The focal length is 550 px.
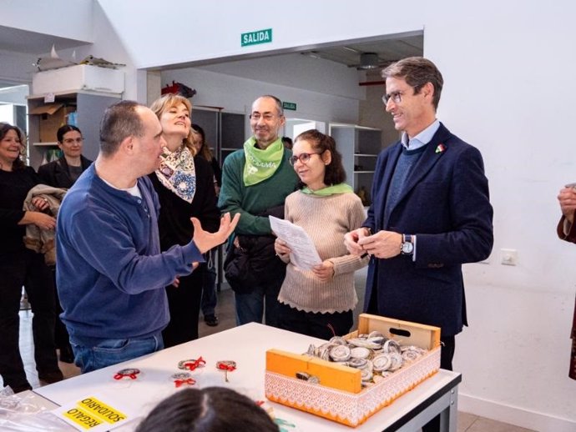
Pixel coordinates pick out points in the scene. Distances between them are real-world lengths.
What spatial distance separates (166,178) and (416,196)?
1148 millimetres

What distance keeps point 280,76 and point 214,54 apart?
345cm

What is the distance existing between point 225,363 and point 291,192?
1.30 metres

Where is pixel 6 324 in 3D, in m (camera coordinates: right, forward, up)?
(-1.64, 3.17, -0.63)

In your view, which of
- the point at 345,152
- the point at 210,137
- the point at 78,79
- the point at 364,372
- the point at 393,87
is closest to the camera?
the point at 364,372

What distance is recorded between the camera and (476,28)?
9.50 ft

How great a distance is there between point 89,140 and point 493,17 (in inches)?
139

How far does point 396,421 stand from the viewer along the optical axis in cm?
130

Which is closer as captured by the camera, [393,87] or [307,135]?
[393,87]

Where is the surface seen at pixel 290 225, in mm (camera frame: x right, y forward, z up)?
(11, 2057, -36)

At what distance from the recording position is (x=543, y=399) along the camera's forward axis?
112 inches

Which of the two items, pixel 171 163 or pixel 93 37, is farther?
pixel 93 37

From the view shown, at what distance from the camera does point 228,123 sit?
6.75 m

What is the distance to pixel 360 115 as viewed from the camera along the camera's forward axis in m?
9.45

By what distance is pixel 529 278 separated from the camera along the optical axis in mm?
2854

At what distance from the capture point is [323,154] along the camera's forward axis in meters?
2.45

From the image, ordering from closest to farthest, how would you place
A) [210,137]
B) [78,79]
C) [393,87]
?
[393,87] < [78,79] < [210,137]

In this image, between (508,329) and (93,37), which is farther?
(93,37)

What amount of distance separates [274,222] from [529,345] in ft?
5.43

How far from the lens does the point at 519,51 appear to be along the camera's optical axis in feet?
9.11

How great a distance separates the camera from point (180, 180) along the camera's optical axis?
8.07ft

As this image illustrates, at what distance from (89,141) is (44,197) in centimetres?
177

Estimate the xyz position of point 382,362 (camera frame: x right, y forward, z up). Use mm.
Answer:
(246, 1416, -380)
